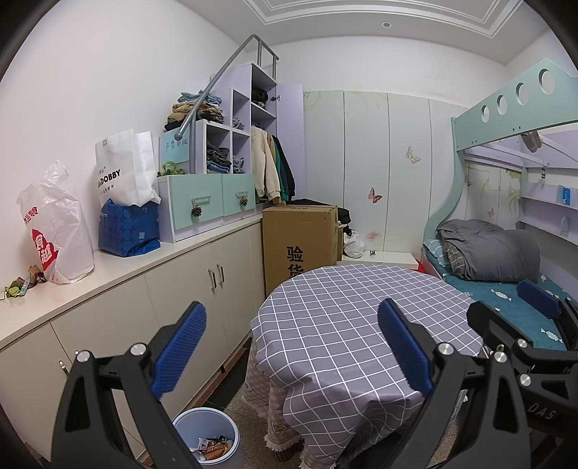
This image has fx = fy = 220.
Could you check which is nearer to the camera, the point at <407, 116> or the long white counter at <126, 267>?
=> The long white counter at <126, 267> is closer.
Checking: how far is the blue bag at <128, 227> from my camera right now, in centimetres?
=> The depth is 68.8 centimetres.
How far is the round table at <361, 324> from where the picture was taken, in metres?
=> I'd say 0.445 metres.
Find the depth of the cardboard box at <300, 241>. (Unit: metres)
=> The depth is 1.378 metres.
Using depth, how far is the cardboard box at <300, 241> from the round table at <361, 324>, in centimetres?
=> Looks like 95.6 centimetres.
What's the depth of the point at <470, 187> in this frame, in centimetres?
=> 150.0 centimetres from the camera.
